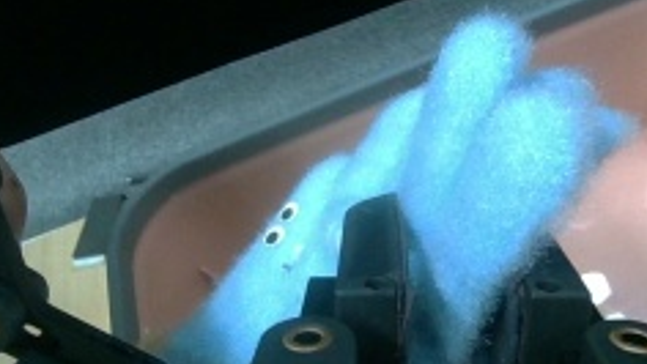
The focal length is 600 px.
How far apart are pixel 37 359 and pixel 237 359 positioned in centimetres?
4.0

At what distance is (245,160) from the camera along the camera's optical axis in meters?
0.243

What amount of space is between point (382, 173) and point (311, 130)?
0.135 meters

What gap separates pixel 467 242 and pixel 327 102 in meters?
0.162

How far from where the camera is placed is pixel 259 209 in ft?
0.851

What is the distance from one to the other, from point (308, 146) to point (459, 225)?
166mm

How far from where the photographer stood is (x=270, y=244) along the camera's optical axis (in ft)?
0.385

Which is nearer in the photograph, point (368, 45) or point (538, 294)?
point (538, 294)

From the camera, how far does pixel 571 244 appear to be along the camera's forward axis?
260 millimetres

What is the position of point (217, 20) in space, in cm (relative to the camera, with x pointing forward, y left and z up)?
(117.2, 19.6, 30.4)

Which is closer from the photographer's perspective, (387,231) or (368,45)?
(387,231)

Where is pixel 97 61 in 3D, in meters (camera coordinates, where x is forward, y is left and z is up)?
(1.174, 0.419, 0.224)

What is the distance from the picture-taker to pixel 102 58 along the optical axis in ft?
3.838

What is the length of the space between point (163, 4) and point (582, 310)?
3.778ft

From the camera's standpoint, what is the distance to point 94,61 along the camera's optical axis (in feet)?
3.845

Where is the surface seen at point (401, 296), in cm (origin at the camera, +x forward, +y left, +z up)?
(7.4, -1.0, -1.5)

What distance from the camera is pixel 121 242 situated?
22.4cm

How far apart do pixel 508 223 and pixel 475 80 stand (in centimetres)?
2.4

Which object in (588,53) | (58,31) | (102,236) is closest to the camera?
(588,53)

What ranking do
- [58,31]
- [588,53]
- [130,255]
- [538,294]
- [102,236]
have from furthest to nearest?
[58,31] > [102,236] > [588,53] > [130,255] > [538,294]

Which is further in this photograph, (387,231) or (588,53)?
(588,53)

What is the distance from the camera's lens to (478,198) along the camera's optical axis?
81 millimetres

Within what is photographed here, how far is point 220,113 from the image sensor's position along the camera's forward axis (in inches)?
46.18
